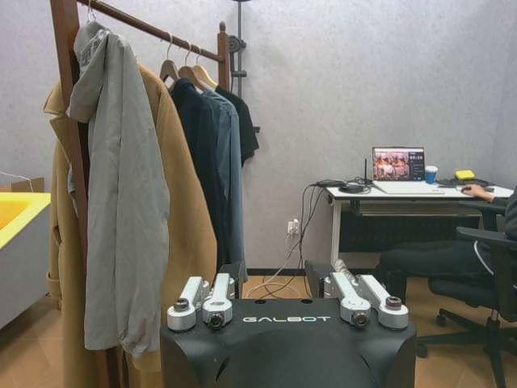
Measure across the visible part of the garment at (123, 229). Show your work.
Real size ~ 61.1 cm
Endpoints: (111, 33), (132, 354)
Apparent size = sqrt((132 - 111)**2 + (354 - 33)**2) = 322 px
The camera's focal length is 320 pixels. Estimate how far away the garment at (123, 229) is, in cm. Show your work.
Depth = focal length * real size / apparent size = 320 * 61.1 / 322 = 60.7 cm
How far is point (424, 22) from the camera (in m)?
2.08
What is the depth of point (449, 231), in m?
2.16
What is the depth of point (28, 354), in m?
1.58
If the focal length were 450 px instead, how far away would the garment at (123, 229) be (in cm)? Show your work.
Depth = focal length * real size / apparent size = 450 * 61.1 / 322 = 85.4 cm
